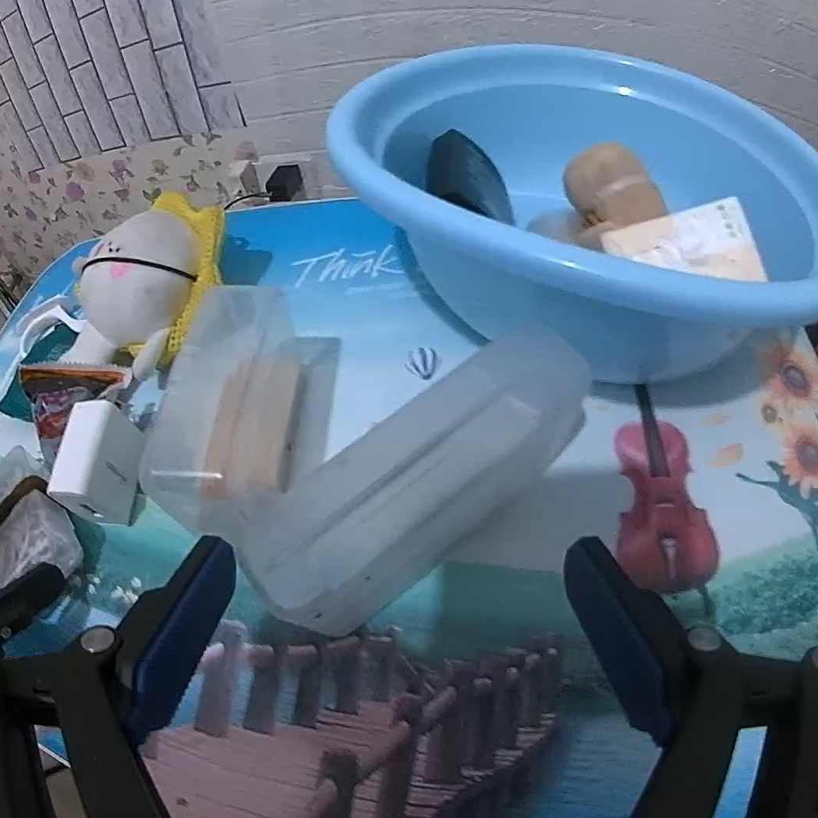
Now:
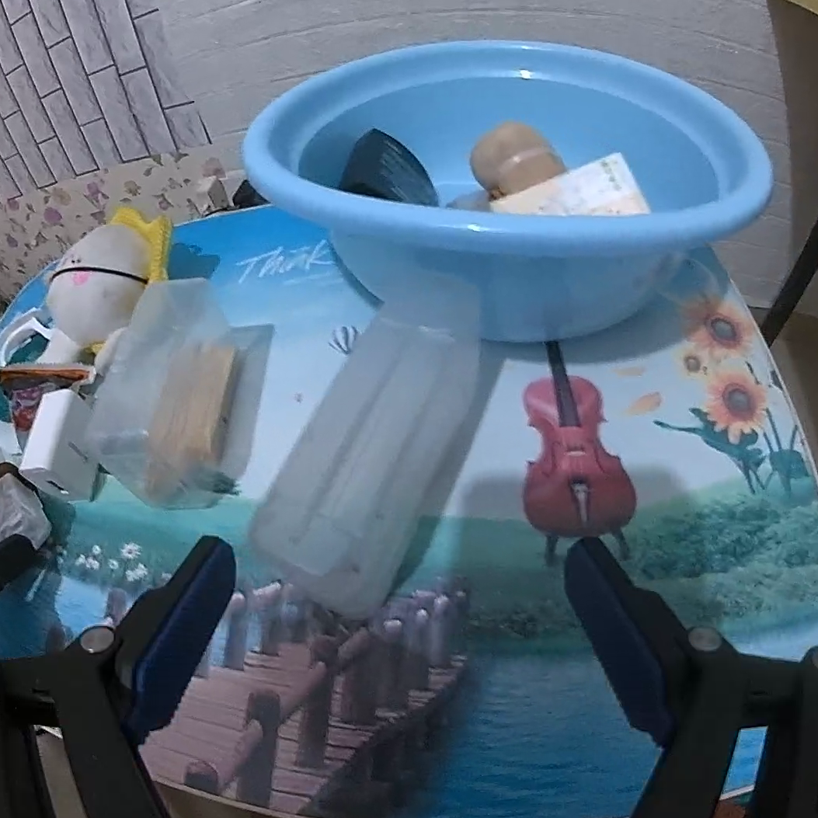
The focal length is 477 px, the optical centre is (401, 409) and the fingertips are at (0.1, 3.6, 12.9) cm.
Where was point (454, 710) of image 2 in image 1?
[541, 767]
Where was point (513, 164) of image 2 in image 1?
[614, 190]
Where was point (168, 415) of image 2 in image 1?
[226, 441]
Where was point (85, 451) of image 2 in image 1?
[124, 471]
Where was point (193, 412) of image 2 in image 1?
[255, 437]
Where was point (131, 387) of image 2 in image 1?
[186, 408]
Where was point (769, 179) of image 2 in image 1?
out of view
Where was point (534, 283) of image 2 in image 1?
[638, 331]
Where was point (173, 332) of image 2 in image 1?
[233, 345]
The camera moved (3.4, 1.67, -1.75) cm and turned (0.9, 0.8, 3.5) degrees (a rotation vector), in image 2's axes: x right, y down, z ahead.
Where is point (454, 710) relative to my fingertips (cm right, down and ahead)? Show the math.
In image 1: (541, 767)
Lens distortion: too large to triangulate
Estimated depth ≈ 13.6 cm
Right of the camera ≈ 1.8 cm
Down from the camera ≈ 10.0 cm
From the fingertips = (right, down, depth) - fingertips = (1.8, 10.0, 13.6) - (0.1, 3.6, 12.9) = (1.7, 6.4, 0.7) cm
Between the fingers? no
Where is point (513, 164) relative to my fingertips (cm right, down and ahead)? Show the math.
In image 1: (614, 190)
Lens distortion: too large to triangulate
Estimated depth ≈ 20.3 cm
Right of the camera ≈ 5.4 cm
Down from the camera ≈ -11.8 cm
From the fingertips = (right, down, depth) - fingertips = (5.4, -11.8, 20.3) - (0.1, 3.6, 12.9) = (5.3, -15.4, 7.4) cm
Between the fingers? no
